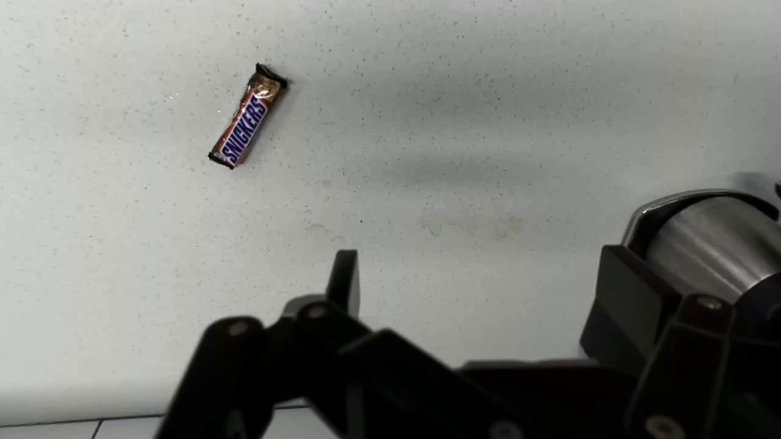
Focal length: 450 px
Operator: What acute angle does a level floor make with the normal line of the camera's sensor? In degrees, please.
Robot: 58°
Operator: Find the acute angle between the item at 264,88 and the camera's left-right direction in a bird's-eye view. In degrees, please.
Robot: 55°
